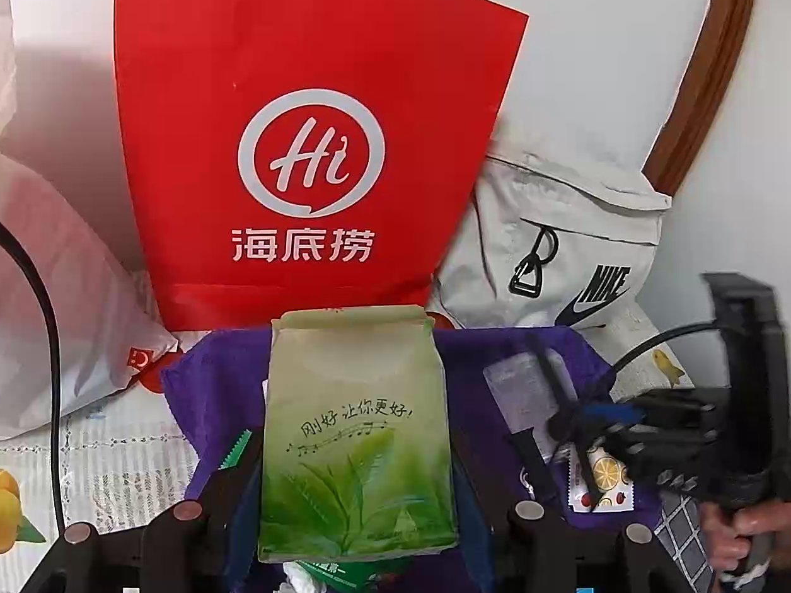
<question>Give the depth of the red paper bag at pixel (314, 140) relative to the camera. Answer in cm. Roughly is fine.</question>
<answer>20 centimetres</answer>
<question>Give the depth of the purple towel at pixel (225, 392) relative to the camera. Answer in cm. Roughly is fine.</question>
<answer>24 centimetres</answer>
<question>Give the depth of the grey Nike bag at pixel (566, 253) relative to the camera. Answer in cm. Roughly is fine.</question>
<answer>31 centimetres</answer>
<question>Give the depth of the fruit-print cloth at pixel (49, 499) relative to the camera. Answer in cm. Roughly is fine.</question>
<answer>19 centimetres</answer>
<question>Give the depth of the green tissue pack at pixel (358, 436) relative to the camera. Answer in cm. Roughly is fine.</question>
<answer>10 centimetres</answer>
